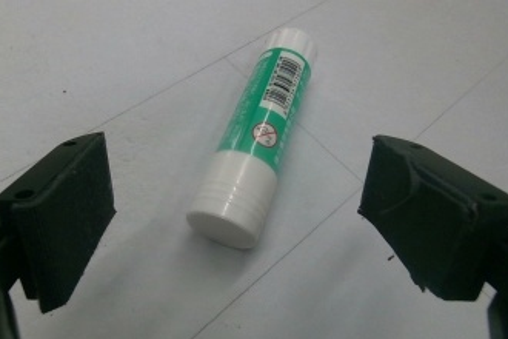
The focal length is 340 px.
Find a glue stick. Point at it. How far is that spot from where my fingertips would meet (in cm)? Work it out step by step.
Where the fingertips would meet: pixel (230, 170), depth: about 10.8 cm
Glue stick: pixel (233, 201), depth: about 10.9 cm
Ahead = object depth - fingertip depth = 10.9 - 10.8 = 0.1 cm
Right of the fingertips: about 0.1 cm
Down from the fingertips: about 1.0 cm
Total distance = sqrt(ahead^2 + right^2 + down^2) = sqrt(0.1^2 + 0.1^2 + 1.0^2) = 1.0 cm
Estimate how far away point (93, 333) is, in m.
0.111
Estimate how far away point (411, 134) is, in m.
0.153
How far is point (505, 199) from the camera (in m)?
0.066
